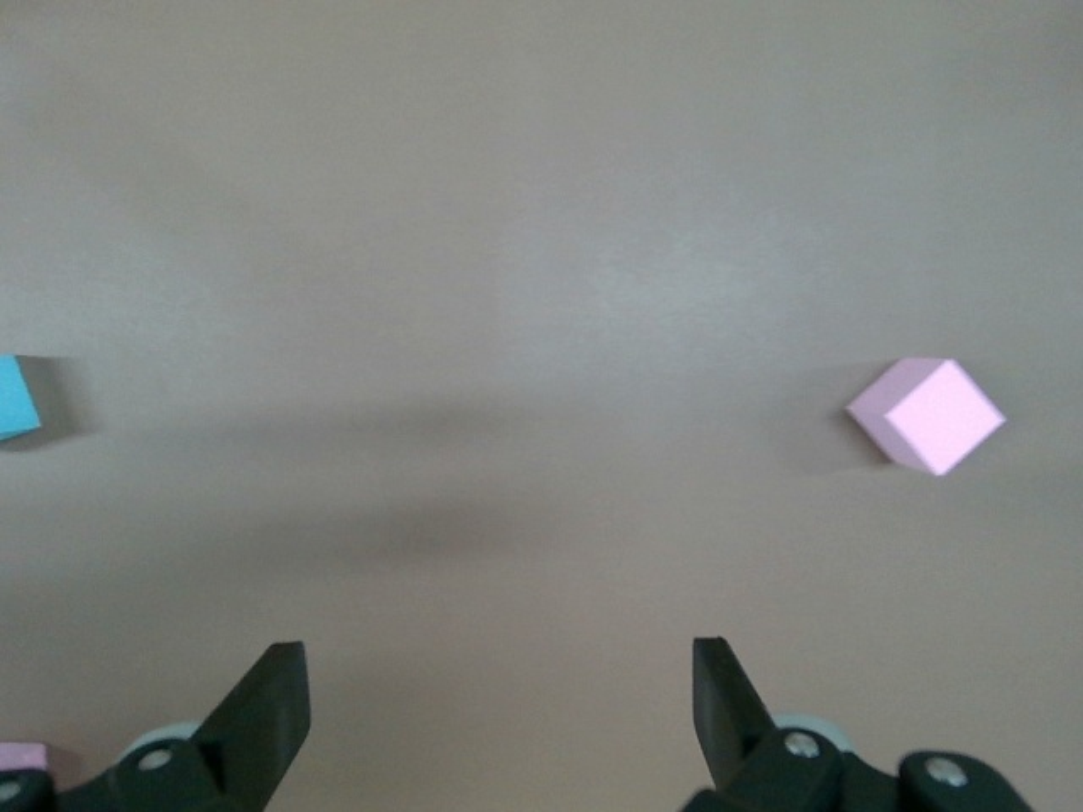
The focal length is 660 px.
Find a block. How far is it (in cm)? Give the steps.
Position in the image: (923, 410)
Edge pixels: (888, 371), (963, 456)
Size in pixels = √((963 − 888)² + (456 − 371)²) = 113 px
True size ≈ 8.2 cm
Depth = focal length × true size ÷ size in pixels = 660 × 8.2 ÷ 113 = 47.9 cm
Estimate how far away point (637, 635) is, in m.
0.537
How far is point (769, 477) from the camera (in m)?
0.524
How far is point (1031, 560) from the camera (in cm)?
52.7
